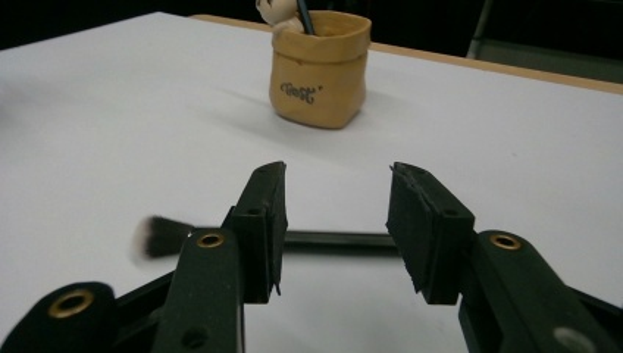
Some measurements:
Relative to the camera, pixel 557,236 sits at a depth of 17.7 cm.
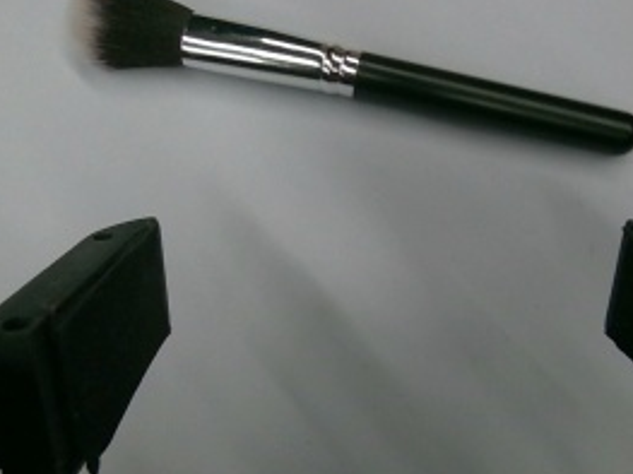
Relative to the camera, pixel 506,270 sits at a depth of 13.1 cm.
